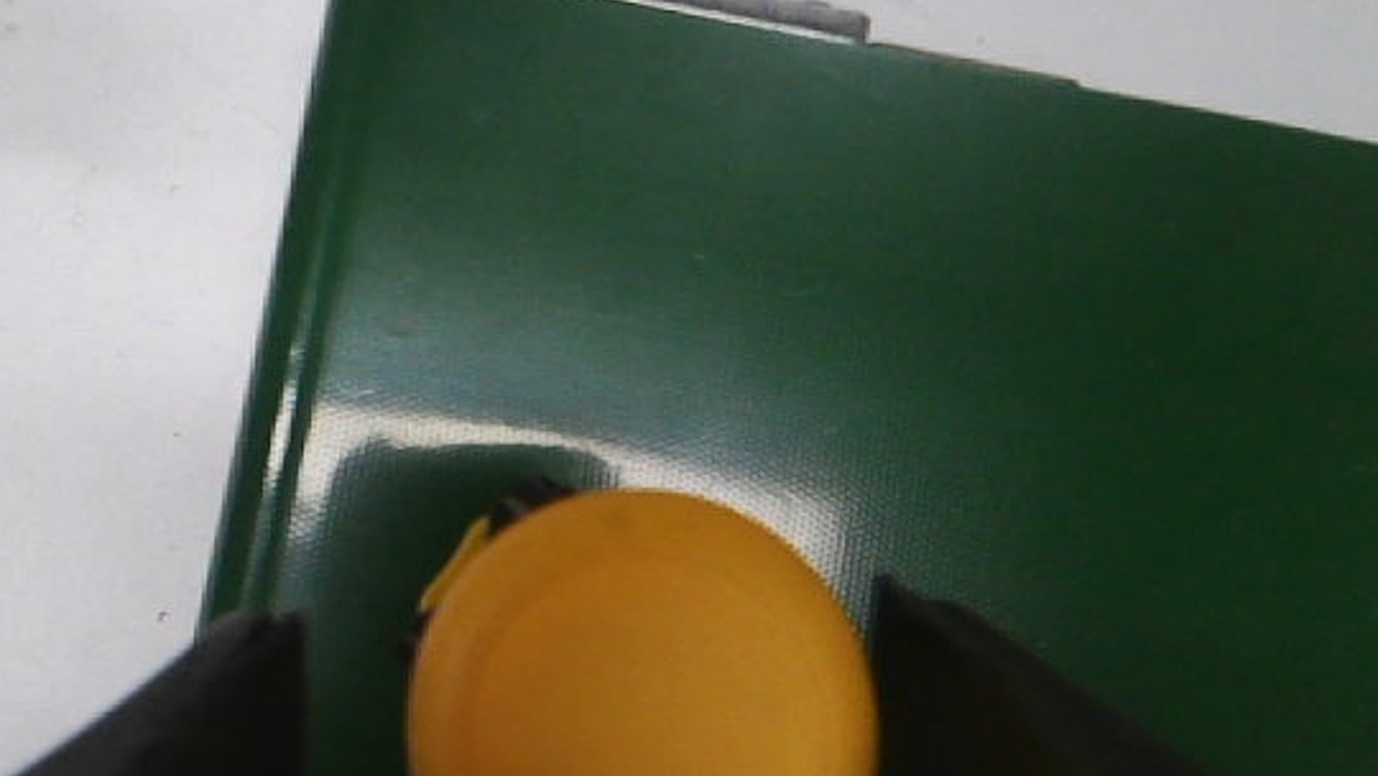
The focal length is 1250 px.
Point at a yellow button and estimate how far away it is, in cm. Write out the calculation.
Position in the image: (641, 713)
Edge pixels: (409, 737), (876, 737)
Size in pixels = 876 - 409 = 467 px
True size: about 4.0 cm
Distance = focal length * true size / size in pixels = 1250 * 4.0 / 467 = 10.7 cm
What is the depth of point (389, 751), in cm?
17.2
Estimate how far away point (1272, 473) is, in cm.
18.2
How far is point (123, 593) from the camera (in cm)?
23.8
